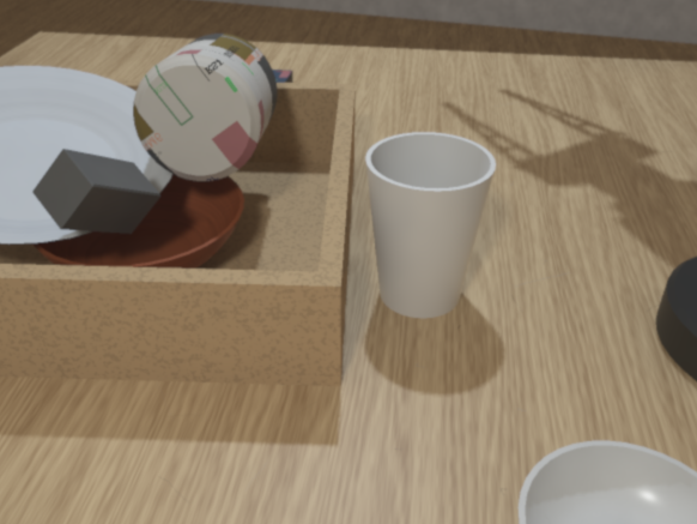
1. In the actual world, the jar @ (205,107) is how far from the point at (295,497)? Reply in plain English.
Best guess: 25.5 cm.
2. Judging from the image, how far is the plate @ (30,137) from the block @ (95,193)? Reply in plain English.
Estimated: 17.6 cm.
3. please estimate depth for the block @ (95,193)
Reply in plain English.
Approximately 41.2 cm.
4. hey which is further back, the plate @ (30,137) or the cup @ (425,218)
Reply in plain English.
I think the plate.
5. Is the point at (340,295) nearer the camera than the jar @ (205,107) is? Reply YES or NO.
YES
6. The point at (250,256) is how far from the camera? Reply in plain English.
The camera is 53.5 cm from the point at (250,256).
